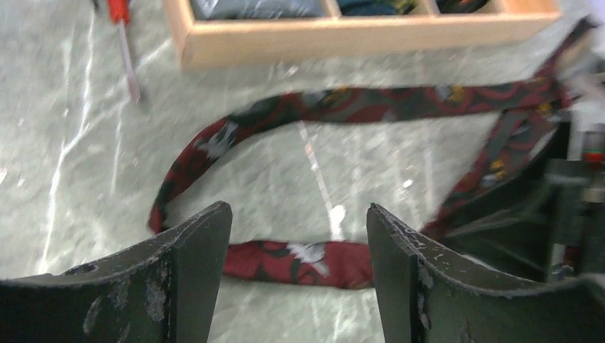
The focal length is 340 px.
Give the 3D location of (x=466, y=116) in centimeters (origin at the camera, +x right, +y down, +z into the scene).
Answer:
(17.6, -5.9, 35.6)

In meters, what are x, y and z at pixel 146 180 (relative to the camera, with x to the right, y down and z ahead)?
(-0.101, 0.006, 0.220)

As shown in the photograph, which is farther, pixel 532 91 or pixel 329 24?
pixel 532 91

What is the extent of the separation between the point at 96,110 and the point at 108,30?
0.198ft

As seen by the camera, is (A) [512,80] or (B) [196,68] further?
(A) [512,80]

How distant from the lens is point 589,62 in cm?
17.1

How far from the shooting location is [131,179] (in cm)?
21.7

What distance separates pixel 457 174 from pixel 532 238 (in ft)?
0.386

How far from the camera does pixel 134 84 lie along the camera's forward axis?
0.232 metres

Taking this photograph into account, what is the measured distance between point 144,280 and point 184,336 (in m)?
0.033

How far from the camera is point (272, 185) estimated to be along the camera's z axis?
0.252 m

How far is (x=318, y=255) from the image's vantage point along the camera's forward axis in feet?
0.788

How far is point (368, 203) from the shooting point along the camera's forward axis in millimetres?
280

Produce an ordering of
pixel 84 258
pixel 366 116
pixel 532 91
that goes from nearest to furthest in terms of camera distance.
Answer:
pixel 84 258 → pixel 366 116 → pixel 532 91

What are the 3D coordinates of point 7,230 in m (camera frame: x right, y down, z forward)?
(-0.162, 0.032, 0.187)

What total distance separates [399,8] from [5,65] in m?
0.283

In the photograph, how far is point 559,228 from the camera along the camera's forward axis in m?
0.196

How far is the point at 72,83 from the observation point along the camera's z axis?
218 mm

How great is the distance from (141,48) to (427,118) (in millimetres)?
259

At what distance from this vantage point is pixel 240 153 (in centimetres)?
25.0

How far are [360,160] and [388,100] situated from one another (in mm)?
67

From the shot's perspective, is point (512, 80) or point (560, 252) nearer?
point (560, 252)

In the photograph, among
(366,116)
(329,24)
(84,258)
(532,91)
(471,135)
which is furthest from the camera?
(532,91)
